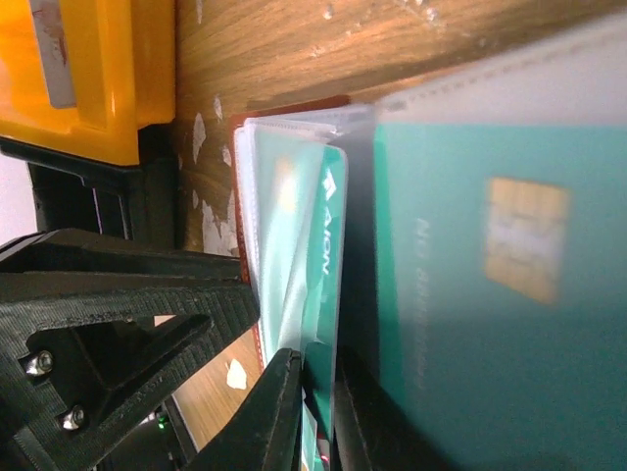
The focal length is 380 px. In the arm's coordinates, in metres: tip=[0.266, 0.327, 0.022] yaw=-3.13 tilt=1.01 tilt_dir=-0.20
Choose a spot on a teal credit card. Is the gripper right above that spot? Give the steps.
Teal credit card: pixel (502, 220)
Spot straight below the gripper: (317, 368)
Error right in the image ≈ 0.037 m
Error up in the image ≈ 0.044 m
Image right, in the arm's axes = (cos(yaw), sin(yaw)) = (cos(-3.13), sin(-3.13)) = (-1.000, -0.012)
Image up, in the arm's axes = (-sin(yaw), cos(yaw)) = (0.012, -1.000)
Move = error right * image right + error up * image up = 0.037 * (-1.000, -0.012) + 0.044 * (0.012, -1.000) = (-0.036, -0.044) m
Target = tip + move = (0.266, 0.327) + (-0.036, -0.044) = (0.230, 0.283) m
Distance to move = sqrt((-0.036)^2 + (-0.044)^2) = 0.057 m
Lined up (within 0.02 m)? 0.057 >= 0.02, so no
